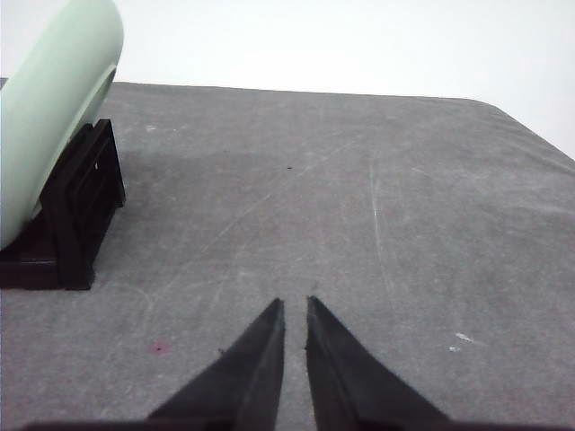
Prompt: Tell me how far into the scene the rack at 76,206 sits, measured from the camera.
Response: 26.1 cm

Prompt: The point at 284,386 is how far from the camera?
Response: 23.0 cm

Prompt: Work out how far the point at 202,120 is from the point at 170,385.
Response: 40.2 cm

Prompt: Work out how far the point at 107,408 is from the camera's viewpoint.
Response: 21.3 cm

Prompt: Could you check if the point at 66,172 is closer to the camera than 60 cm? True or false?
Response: True

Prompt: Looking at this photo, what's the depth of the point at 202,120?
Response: 55.6 cm

